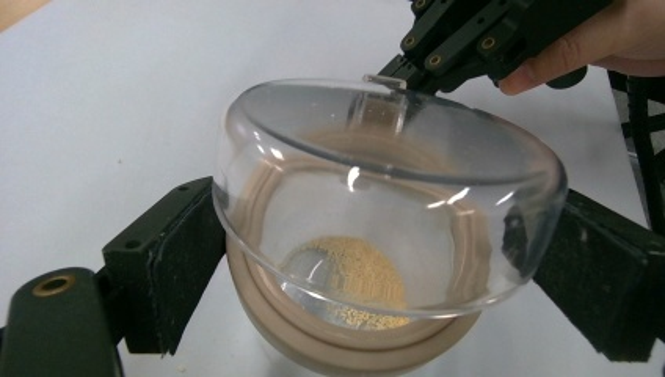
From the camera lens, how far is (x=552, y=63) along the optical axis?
15.0cm

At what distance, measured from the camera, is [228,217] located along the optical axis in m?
0.081

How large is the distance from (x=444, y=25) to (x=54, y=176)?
0.239 meters

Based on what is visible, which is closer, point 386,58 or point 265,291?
point 265,291

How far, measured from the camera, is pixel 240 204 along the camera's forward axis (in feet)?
0.265

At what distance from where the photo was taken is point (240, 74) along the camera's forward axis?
27.2 centimetres

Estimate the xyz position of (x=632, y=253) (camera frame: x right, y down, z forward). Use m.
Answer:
(0.057, 0.012, 0.064)

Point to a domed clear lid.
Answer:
[392,204]

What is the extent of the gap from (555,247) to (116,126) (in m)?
0.258

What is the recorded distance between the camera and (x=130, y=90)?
253 mm

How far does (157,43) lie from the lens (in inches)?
11.23

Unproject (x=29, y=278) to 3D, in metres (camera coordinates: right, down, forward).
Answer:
(-0.154, 0.046, 0.172)

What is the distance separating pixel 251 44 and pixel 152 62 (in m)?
0.081

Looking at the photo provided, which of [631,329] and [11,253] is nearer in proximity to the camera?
[631,329]

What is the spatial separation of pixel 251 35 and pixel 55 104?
0.522 ft

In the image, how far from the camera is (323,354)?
0.070m

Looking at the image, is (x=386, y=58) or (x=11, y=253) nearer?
(x=11, y=253)

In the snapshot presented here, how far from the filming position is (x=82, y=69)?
0.260 m
